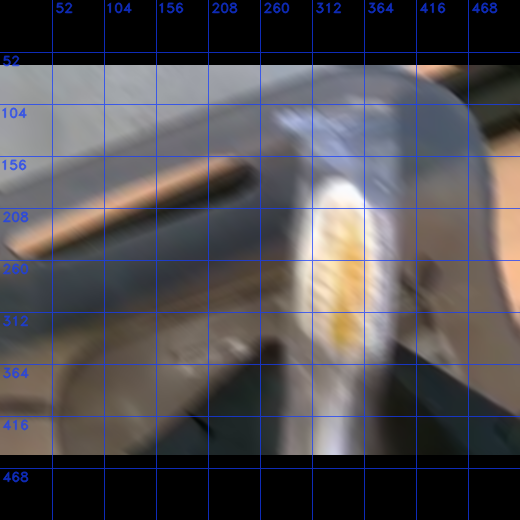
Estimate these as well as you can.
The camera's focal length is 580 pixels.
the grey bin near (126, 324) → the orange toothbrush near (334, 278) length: 0.10 m.
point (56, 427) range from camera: 0.18 m.
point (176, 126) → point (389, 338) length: 0.06 m.
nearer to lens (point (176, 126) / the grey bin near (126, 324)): Point (176, 126).
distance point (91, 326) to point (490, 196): 0.13 m.
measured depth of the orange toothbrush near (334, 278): 0.10 m.
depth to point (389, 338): 0.10 m.
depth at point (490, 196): 0.10 m.
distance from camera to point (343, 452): 0.10 m.
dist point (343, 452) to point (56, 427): 0.11 m.
